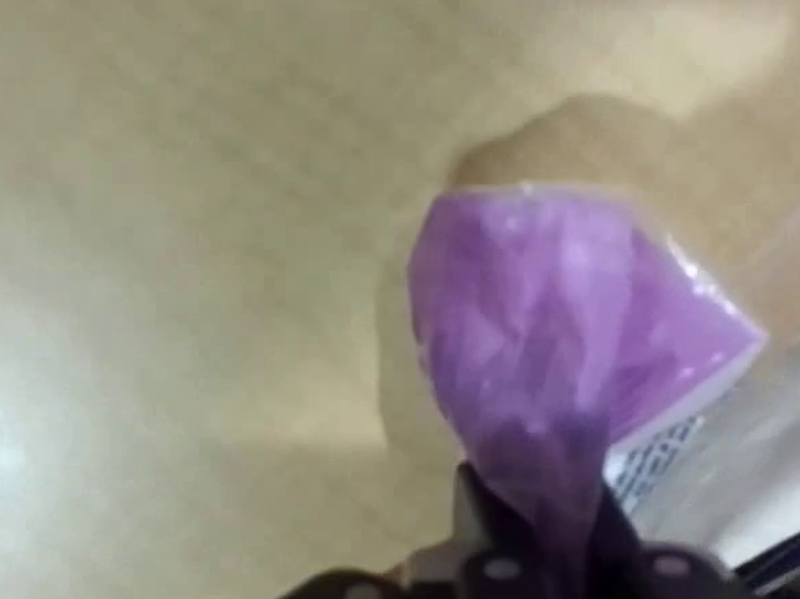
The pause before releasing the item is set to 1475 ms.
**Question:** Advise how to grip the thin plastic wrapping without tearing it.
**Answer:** pinch gently and lift slowly

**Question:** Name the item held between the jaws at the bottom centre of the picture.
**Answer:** a shiny purple plastic-wrapped packet

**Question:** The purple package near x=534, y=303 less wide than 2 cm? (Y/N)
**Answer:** N.

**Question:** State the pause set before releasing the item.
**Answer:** 1475 ms

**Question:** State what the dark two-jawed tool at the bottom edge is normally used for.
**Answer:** It is used to grasp and move objects.

